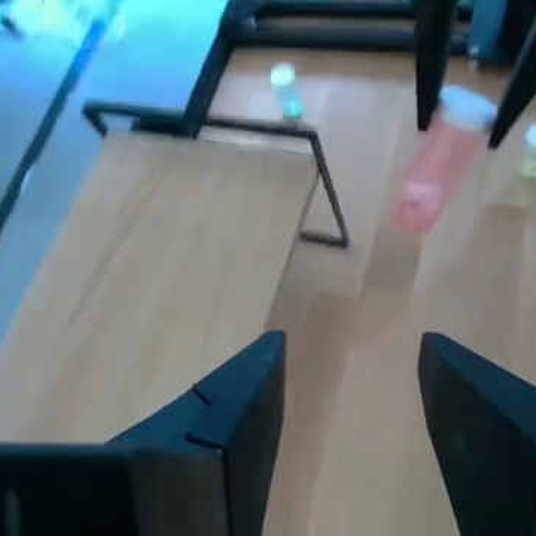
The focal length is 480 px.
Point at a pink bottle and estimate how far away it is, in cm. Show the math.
Location: (457, 136)
Opposite edges: (415, 230), (473, 93)
Size in the image = sqrt((473 - 415)^2 + (230 - 93)^2) = 149 px
Actual size: about 6.7 cm
Depth = focal length * actual size / size in the image = 480 * 6.7 / 149 = 21.6 cm
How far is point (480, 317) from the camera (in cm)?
44.9
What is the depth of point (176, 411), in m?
0.068
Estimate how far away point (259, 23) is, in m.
0.645
